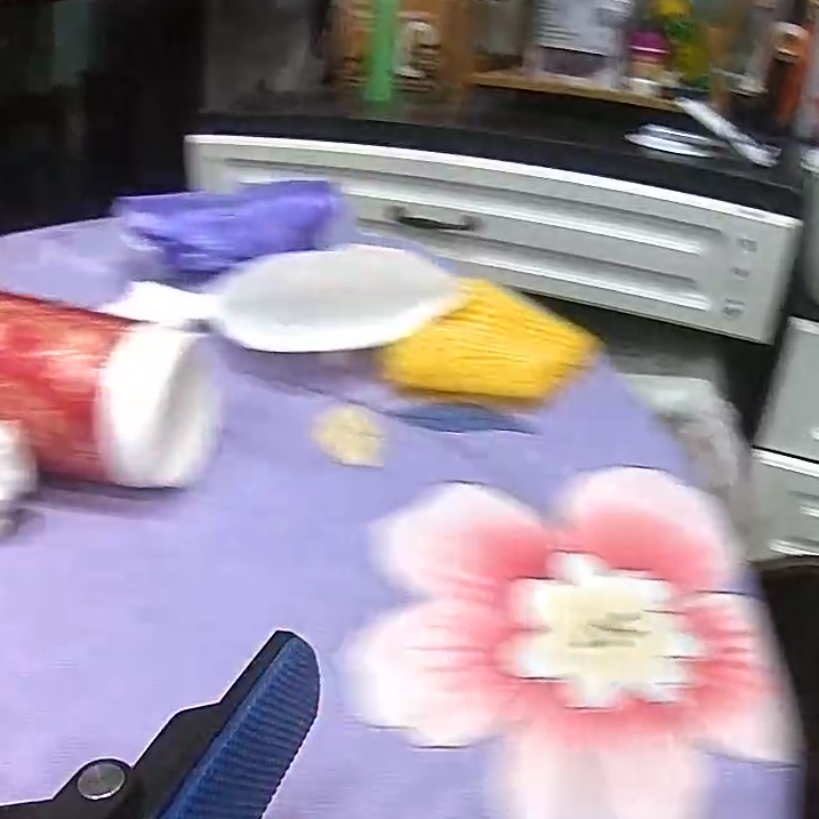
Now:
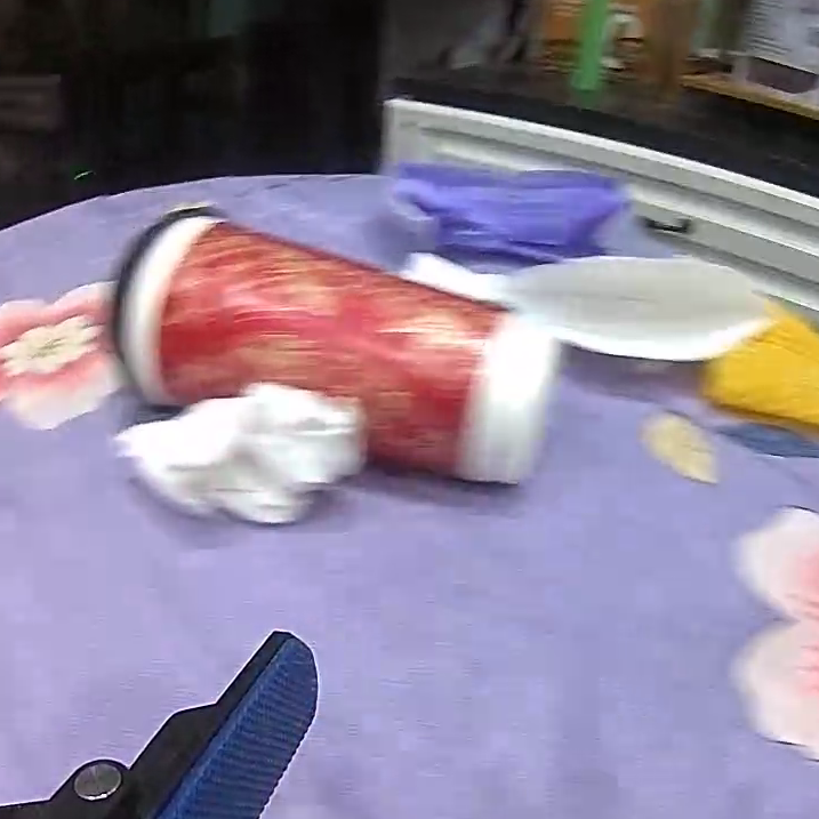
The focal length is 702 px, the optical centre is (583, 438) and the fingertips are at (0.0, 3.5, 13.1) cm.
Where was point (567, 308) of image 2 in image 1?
[274, 314]
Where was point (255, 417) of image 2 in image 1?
out of view
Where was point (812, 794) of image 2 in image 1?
[413, 782]
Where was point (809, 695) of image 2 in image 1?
[424, 675]
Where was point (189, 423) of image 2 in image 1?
out of view
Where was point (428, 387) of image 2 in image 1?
[67, 403]
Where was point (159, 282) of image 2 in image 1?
out of view
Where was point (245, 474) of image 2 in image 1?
out of view
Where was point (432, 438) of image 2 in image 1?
[82, 449]
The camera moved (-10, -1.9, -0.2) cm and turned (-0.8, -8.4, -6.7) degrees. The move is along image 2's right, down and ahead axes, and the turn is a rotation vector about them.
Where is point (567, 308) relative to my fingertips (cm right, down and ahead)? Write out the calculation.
Match in image 1: (274, 314)
Lens distortion: too large to triangulate
Depth ≈ 34.2 cm
Right of the camera = (x - centre x) × depth / focal length = (567 - 583) × 34.2 / 702 = -0.8 cm
Down from the camera = (y - centre y) × depth / focal length = (308 - 438) × 34.2 / 702 = -6.3 cm
Offset = (right, down, depth) - fingertips = (-0.8, -6.3, 34.2) - (0.0, 3.5, 13.1) = (-0.8, -9.8, 21.1) cm
Would the fingertips close on that exact spot? no
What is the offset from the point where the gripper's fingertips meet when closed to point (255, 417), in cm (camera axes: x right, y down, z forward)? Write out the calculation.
Match in image 1: out of view, so can't triangulate
Depth ≈ 21.1 cm
Right of the camera ≈ -10.7 cm
Down from the camera ≈ -0.7 cm
Offset = (right, down, depth) - fingertips = (-10.7, -0.7, 21.1) - (0.0, 3.5, 13.1) = (-10.7, -4.2, 8.0) cm
Would the fingertips close on that exact spot? no
